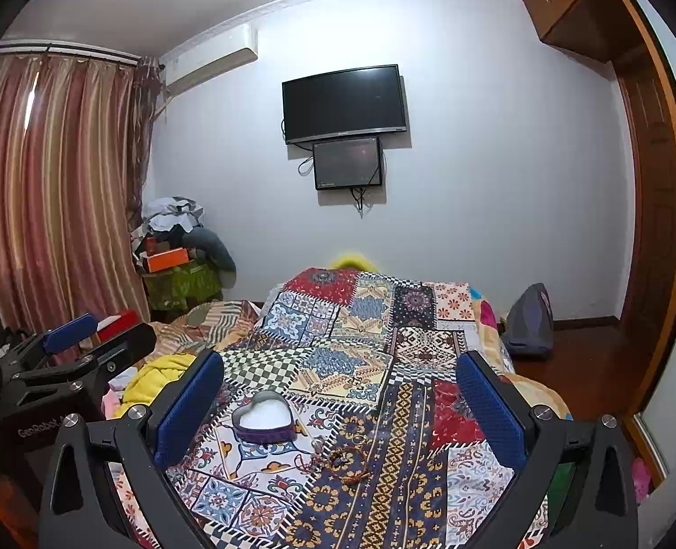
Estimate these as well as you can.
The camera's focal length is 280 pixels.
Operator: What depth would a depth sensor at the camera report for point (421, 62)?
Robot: The depth is 1.25 meters.
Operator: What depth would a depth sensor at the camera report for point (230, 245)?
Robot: The depth is 1.92 meters.
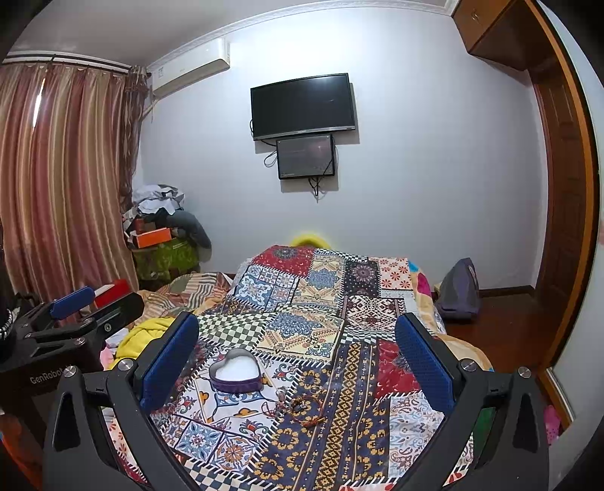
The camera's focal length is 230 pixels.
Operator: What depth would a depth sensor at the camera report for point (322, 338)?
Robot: The depth is 0.50 meters.
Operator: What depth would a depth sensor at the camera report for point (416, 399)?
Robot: The depth is 0.27 meters.
